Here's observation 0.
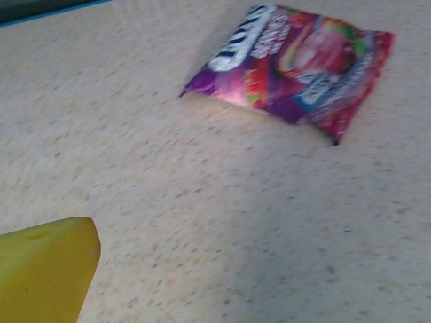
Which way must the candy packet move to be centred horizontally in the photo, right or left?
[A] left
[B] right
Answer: [A] left
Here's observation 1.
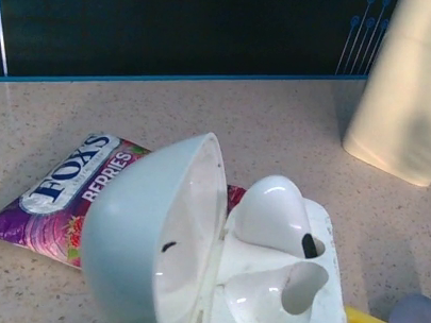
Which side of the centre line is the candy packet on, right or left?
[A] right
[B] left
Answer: [B] left
